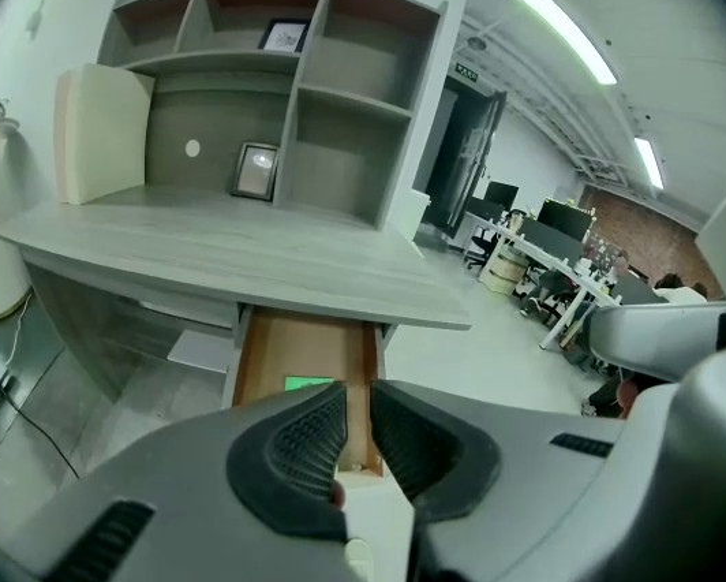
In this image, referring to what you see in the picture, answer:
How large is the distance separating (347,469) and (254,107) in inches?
30.09

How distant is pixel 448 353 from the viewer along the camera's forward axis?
129.1 cm

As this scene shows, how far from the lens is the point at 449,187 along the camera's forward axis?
3082 millimetres

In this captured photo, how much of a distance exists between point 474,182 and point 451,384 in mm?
2821

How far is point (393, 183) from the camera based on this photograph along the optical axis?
440mm

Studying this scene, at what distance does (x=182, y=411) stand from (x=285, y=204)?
78.6 cm

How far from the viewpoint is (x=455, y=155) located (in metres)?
2.956

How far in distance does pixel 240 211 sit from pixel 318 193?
236 mm

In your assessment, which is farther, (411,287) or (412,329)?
(412,329)

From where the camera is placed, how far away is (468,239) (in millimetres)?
3345

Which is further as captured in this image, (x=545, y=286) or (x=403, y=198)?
(x=545, y=286)

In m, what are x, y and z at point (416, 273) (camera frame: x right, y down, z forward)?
(0.088, -0.028, 0.330)

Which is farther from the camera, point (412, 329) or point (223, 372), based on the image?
point (412, 329)

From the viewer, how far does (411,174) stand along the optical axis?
546mm

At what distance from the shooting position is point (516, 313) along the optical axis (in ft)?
7.109

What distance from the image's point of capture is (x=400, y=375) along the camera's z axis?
1049 millimetres

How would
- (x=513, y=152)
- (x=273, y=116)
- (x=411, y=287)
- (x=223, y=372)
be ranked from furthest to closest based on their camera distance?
(x=513, y=152)
(x=223, y=372)
(x=273, y=116)
(x=411, y=287)

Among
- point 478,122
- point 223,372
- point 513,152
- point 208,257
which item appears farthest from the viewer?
point 513,152

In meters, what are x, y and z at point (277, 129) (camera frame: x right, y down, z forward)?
(-0.217, -0.419, 0.423)

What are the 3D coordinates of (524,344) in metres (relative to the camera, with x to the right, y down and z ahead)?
(1.508, 0.510, 1.643)

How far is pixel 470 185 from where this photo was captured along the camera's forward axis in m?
2.634

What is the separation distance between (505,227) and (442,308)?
288.8 cm

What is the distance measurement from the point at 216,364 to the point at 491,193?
141.18 inches
